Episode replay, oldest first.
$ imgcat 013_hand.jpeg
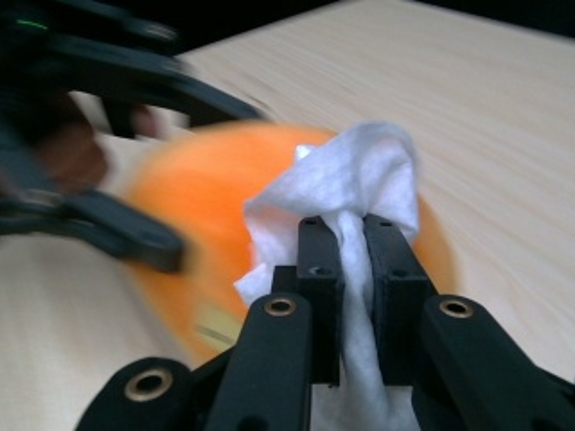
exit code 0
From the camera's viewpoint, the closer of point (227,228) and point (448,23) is point (227,228).
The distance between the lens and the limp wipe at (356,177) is 10.8 centimeters.
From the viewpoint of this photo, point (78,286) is 24.8 centimeters away.
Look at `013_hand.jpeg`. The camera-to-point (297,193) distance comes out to 10.2 centimeters.
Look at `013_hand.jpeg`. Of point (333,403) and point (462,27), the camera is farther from point (462,27).
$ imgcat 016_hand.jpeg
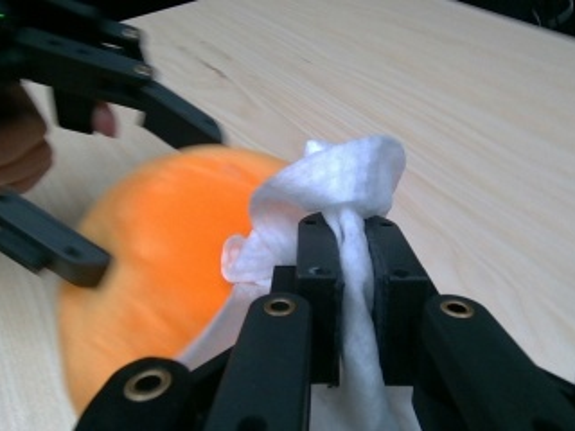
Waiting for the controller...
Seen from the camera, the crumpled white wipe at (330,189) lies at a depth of 10.5 centimeters.
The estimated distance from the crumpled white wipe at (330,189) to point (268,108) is 24.8 centimeters.
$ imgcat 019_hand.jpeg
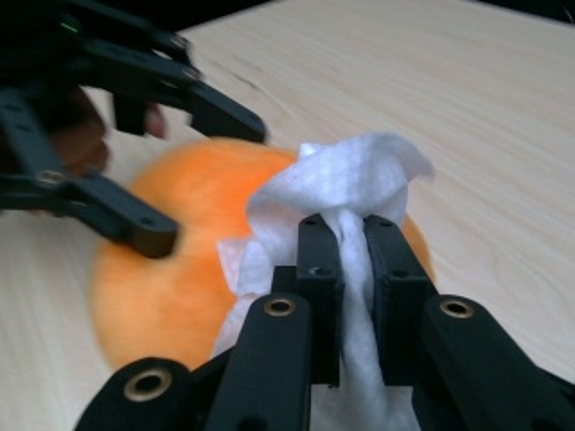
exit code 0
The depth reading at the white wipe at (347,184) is 10.5 centimeters.
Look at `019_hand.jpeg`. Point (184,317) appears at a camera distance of 10.6 centimeters.
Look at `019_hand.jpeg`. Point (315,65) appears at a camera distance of 41.1 centimeters.
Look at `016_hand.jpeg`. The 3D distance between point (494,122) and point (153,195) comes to 28.8 centimeters.
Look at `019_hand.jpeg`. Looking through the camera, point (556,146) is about 28.1 centimeters away.
